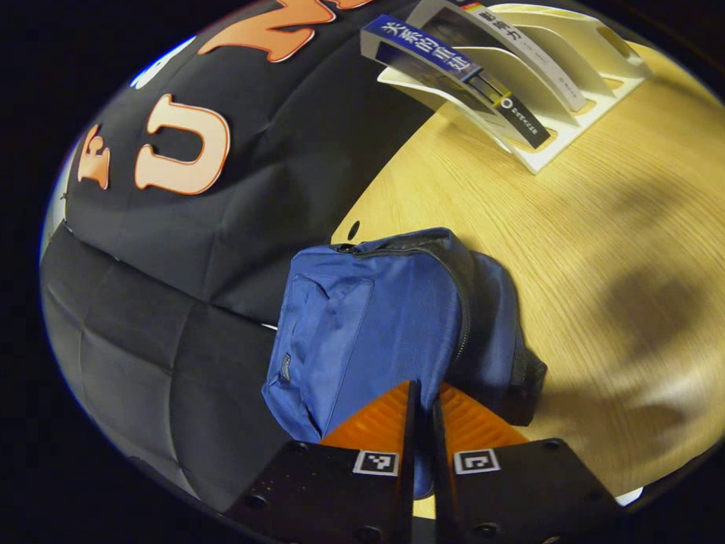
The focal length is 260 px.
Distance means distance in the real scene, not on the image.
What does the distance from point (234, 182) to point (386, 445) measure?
72.0cm

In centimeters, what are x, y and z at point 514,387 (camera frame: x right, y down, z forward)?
(10.1, 9.3, 13.3)

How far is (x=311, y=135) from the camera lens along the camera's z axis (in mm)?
522

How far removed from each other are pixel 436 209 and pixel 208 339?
0.789 m

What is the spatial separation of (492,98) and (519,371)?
0.281m

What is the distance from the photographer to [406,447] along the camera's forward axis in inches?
2.80

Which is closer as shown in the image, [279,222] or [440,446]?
[440,446]

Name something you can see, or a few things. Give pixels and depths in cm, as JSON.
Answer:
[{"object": "bench", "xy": [618, 250], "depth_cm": 11.4}]

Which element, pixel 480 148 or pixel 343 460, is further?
pixel 480 148

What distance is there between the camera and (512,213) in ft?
0.735

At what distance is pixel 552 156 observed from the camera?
180 millimetres

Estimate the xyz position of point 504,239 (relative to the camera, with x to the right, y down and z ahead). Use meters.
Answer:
(0.142, -0.039, 0.222)

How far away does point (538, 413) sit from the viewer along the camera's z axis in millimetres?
126

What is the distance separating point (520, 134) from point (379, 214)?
372 mm

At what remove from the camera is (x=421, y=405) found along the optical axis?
11.0cm

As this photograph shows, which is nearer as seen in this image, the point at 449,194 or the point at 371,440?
the point at 371,440

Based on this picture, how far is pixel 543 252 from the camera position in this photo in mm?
179

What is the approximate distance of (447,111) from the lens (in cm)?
24.3
